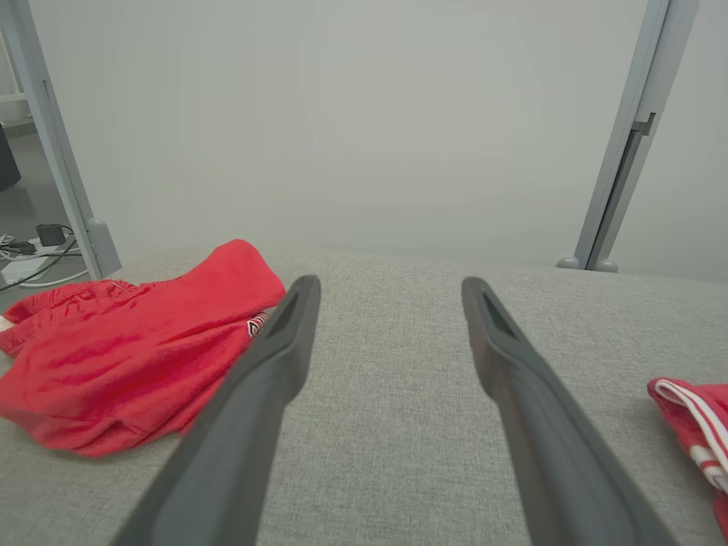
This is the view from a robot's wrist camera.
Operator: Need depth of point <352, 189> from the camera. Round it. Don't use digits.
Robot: sixty-nine centimetres
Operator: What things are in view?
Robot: Red cloth items, gripper fingers, a grey surface, pale panels, metal posts and some cables.
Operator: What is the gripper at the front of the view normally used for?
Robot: It is used for grasping and moving objects.
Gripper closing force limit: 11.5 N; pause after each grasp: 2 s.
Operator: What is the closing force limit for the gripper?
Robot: 11.5 N
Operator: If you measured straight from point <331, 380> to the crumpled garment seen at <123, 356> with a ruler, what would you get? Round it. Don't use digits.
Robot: twelve centimetres
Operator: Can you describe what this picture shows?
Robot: Two gripper fingers reach over a grey fabric-like surface with red cloth on the left and right, in front of pale panels with metal frames.
